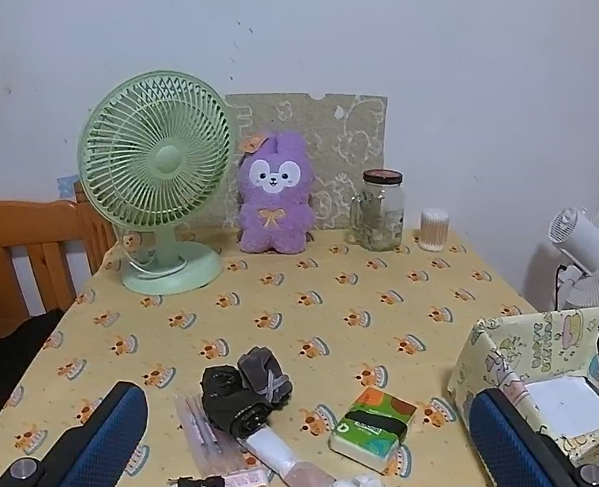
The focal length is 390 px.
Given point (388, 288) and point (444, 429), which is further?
point (388, 288)

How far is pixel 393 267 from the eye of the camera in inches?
26.21

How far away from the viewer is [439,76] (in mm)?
731

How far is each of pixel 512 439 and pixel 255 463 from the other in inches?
10.96

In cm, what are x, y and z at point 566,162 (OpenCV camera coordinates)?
(67.3, -21.9, 82.0)

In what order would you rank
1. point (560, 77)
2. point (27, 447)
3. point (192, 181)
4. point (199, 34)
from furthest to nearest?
point (560, 77), point (199, 34), point (192, 181), point (27, 447)

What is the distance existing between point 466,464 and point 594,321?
0.711 ft

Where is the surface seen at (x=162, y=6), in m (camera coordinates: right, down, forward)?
(-0.263, -0.461, 0.626)

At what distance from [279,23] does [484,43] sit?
0.433 metres

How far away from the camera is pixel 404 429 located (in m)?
0.310

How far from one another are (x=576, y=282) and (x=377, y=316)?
599mm

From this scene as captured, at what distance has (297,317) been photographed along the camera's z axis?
0.523 meters

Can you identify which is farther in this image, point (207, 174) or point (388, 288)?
point (388, 288)

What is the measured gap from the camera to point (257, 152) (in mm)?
718

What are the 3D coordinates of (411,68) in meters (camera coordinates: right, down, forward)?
(0.223, -0.359, 0.722)

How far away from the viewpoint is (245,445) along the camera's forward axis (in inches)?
12.05

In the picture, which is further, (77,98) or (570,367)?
(77,98)

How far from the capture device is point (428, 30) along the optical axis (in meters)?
0.692

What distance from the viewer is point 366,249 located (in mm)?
734

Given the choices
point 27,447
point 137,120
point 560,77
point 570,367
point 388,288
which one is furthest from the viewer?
point 560,77

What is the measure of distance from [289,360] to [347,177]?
0.465 meters

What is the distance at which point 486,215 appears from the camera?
85.5 centimetres

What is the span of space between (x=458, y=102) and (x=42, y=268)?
0.986 m
